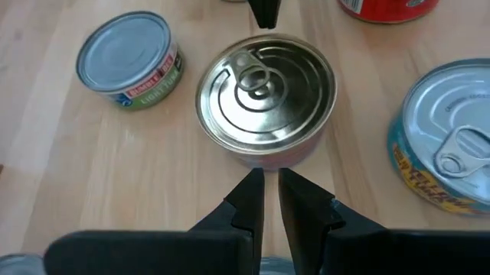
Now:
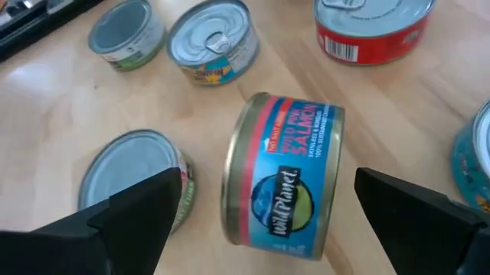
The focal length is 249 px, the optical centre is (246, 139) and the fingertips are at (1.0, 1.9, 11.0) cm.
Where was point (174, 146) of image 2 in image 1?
[172, 35]
